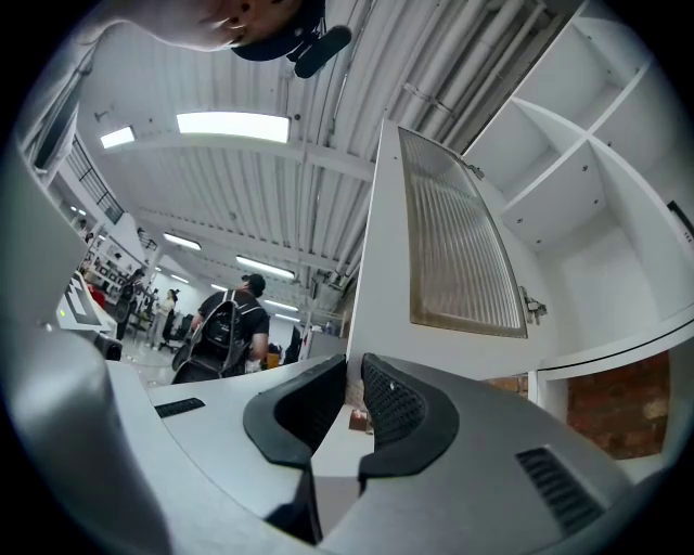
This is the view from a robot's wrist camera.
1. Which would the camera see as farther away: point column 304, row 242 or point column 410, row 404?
Point column 304, row 242, it's more distant.
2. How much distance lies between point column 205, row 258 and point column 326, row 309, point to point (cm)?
About 357 centimetres apart.
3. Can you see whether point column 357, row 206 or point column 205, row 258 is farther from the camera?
Point column 205, row 258.
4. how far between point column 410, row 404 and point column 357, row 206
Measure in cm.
About 205 centimetres.
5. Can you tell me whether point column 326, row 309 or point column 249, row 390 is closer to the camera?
Point column 249, row 390, it seems.
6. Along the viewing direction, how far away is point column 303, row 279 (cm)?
Roughly 368 centimetres.
